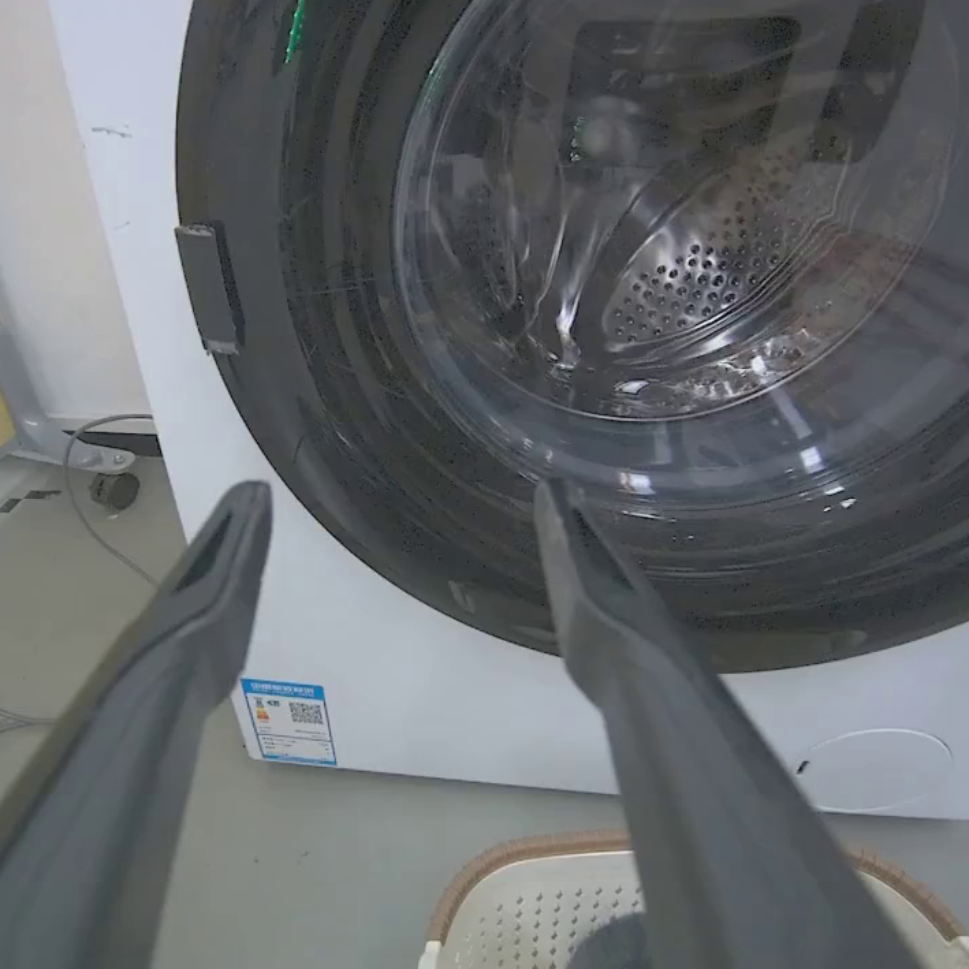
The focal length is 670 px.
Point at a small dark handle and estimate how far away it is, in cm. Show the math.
Location: (211, 289)
Endpoints: (197, 222), (227, 356)
Size in pixels = √((227 - 197)² + (356 - 222)²) = 137 px
Real size ≈ 6.2 cm
Distance = focal length · real size / size in pixels = 670 · 6.2 / 137 = 30.3 cm
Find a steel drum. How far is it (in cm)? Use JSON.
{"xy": [725, 260], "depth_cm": 35.4}
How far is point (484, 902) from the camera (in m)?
0.394
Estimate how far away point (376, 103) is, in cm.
29.4
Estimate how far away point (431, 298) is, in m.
0.362
